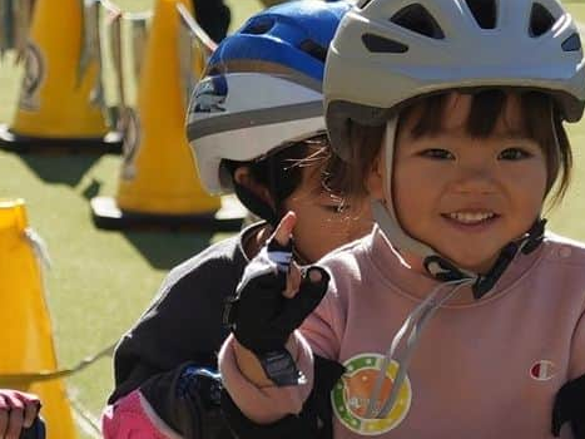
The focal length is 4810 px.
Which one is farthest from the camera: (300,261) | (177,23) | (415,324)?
(177,23)

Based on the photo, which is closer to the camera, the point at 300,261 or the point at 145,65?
the point at 300,261

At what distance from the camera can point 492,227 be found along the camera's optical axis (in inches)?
264

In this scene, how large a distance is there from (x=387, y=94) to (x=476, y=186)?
0.20 m

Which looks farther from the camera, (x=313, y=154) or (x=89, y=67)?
(x=89, y=67)

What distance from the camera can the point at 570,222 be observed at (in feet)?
56.5

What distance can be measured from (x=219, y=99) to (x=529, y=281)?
160cm

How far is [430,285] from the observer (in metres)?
6.87

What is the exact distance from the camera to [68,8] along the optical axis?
18.5m

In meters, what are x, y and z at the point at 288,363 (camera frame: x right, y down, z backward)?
(0.00, 0.18, -6.05)

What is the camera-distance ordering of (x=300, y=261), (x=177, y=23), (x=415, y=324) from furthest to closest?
(x=177, y=23) → (x=300, y=261) → (x=415, y=324)

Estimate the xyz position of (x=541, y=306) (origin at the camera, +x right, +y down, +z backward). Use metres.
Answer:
(0.35, 0.12, -6.83)

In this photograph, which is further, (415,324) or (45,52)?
(45,52)

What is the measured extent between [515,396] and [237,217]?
33.0 ft

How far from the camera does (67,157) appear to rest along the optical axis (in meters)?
18.6

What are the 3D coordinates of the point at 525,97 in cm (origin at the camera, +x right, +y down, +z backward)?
(33, -17, -678)

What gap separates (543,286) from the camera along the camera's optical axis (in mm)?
6864

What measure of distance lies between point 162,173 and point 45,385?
5.18 m

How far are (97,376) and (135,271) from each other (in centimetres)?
203

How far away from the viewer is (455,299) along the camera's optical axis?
6820 mm

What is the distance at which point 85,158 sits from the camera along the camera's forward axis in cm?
1858

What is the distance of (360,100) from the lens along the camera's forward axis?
683 centimetres

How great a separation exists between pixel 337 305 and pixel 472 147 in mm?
341
